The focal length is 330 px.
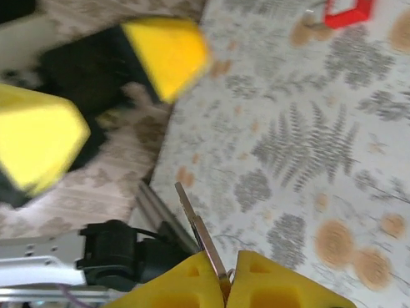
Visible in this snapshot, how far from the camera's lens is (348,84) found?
306 millimetres

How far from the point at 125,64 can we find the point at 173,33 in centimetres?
5.1

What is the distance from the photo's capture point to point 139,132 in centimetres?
78.4

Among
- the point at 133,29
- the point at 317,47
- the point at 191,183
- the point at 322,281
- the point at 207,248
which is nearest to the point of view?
the point at 207,248

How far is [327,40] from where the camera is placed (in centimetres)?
34.7

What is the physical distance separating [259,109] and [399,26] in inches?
7.64

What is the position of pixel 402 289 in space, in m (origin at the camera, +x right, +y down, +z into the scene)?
(0.140, 0.096, 0.224)

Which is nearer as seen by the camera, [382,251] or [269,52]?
[382,251]

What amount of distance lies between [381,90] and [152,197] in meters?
0.53

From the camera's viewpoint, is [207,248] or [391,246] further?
[391,246]

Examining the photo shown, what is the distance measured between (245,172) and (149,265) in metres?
0.20

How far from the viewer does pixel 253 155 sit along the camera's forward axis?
0.42 meters

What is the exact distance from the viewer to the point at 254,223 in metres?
0.39

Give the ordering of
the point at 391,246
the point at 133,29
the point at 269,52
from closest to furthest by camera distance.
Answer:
the point at 133,29
the point at 391,246
the point at 269,52

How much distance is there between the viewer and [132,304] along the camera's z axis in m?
0.07

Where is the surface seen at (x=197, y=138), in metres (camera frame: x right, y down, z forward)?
(-0.012, -0.028, 0.579)

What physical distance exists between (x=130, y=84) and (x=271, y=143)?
213 mm

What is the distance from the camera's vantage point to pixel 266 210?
1.224 feet

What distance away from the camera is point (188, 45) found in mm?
191

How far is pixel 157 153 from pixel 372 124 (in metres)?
0.60

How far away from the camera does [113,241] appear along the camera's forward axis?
461mm

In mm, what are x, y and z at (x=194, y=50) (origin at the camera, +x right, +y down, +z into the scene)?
(-6, -61, 191)

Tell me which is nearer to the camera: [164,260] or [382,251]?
[382,251]
